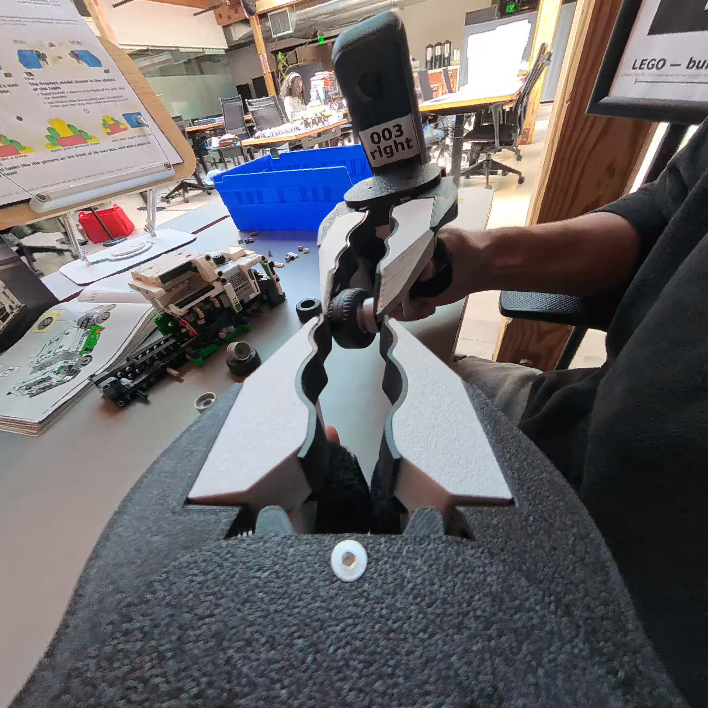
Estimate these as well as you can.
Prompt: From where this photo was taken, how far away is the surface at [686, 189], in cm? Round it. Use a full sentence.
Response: The camera is separated from the surface at [686, 189] by 25cm.

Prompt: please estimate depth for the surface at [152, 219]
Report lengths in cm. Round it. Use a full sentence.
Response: From the viewpoint of this photo, the surface at [152, 219] is 61cm away.

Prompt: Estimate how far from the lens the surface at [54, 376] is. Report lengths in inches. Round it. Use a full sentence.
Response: The estimated depth of the surface at [54, 376] from the camera is 12in.

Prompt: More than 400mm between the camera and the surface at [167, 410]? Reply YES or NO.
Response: NO

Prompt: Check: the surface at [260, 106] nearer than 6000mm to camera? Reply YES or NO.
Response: YES

